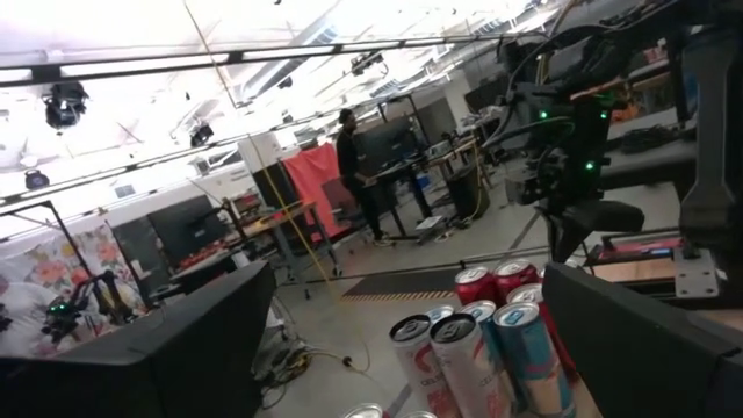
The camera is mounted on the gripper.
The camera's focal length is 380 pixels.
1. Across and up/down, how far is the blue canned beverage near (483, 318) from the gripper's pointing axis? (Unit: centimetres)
Right by 11.8 cm / down by 21.5 cm.
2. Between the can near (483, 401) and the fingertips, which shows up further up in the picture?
The fingertips.
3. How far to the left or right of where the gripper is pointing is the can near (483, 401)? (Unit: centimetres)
Right by 10.4 cm.
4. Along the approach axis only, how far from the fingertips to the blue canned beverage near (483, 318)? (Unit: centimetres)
Approximately 28.0 cm.
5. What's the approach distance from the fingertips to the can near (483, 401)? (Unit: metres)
Approximately 0.207 m.
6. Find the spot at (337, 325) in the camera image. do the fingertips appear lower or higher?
Higher.
